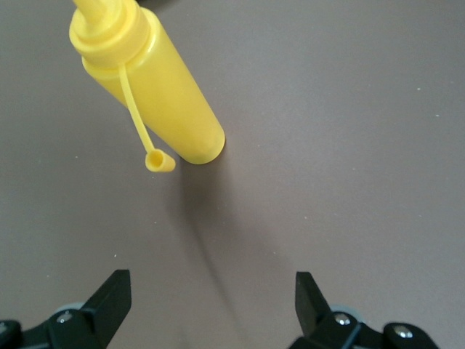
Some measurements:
**Compute the distance from the fingertips to the yellow squeeze bottle at (x=123, y=43).
A: 5.2 inches
B: 1.6 inches
C: 9.4 inches
D: 2.9 inches**
A: 5.2 inches

